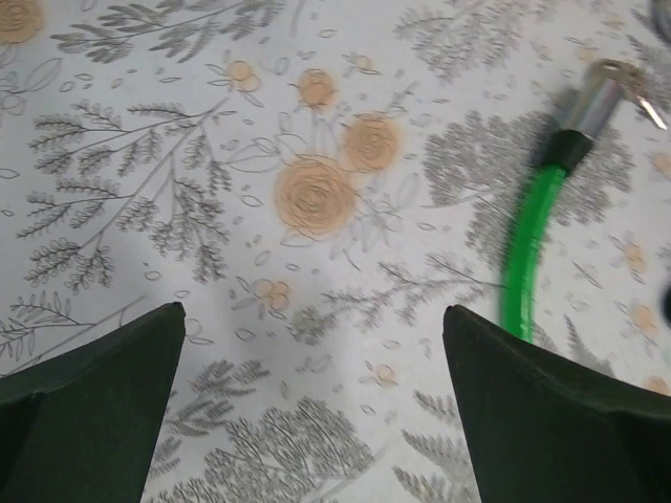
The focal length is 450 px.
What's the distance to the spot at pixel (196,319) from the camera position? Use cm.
about 20.2 cm

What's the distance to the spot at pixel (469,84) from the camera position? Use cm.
about 24.9 cm

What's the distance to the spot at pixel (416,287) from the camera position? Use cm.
about 22.9 cm

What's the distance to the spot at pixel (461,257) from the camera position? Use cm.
about 23.7 cm

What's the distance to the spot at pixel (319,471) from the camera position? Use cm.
about 20.8 cm

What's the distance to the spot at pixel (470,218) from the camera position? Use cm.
about 24.0 cm

